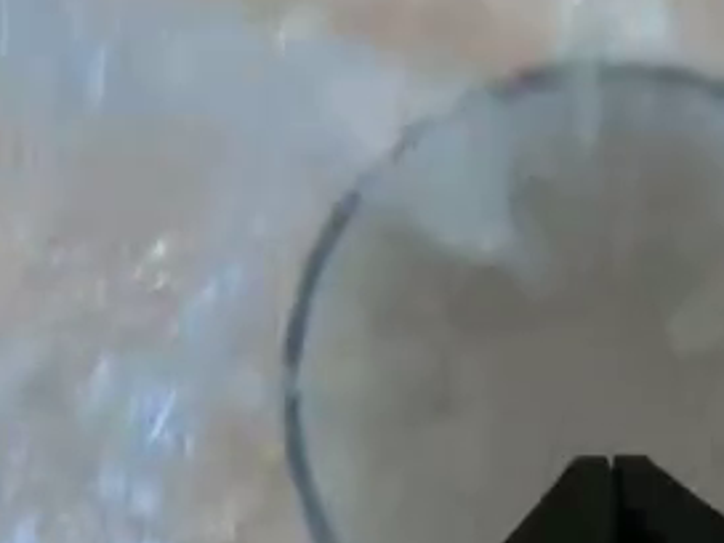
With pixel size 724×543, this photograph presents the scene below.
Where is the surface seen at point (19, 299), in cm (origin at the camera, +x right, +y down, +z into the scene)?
(-8.6, 0.8, 24.5)

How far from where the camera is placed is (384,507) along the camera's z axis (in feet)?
0.687

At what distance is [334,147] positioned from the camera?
23.7 centimetres

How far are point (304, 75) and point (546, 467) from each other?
0.122m

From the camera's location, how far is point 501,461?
0.676ft

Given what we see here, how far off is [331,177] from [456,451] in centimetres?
7.9

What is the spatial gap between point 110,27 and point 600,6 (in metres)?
0.134

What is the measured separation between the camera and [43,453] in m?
0.232

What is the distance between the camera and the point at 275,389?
223 millimetres

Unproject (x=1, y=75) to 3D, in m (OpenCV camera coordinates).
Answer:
(-0.095, -0.052, 0.264)

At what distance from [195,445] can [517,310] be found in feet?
0.285

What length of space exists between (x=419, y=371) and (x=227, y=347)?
0.162ft

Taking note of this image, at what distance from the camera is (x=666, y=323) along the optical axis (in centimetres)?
20.6

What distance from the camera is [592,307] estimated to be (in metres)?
0.211

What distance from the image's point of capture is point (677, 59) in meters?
0.223

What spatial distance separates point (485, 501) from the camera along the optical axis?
0.204 metres

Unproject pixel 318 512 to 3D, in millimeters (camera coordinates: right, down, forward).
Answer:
(-10, 59, 213)
